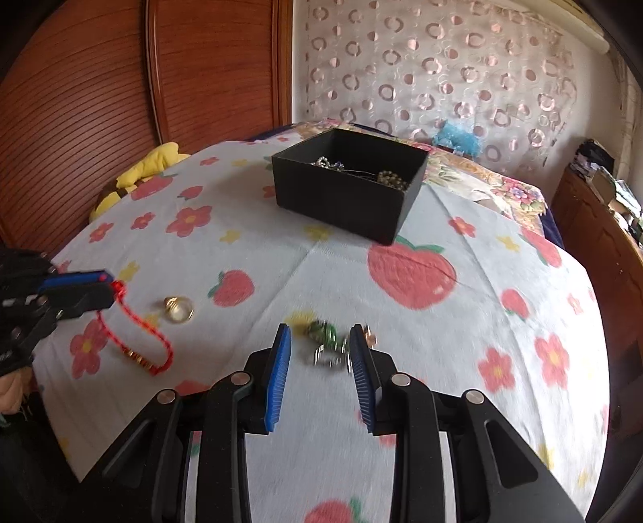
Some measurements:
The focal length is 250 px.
Seen from the camera, pixel (158, 364) lies at a depth of 13.4cm.
The distance from pixel (502, 122) to pixel (314, 109) is 165.3cm.
The distance from the camera to pixel (218, 195) is 27.4cm.
As far as I can tell, pixel (505, 320) is 16.1cm from the camera.
From the viewpoint of this photo, pixel (463, 263) is 20.3cm away.
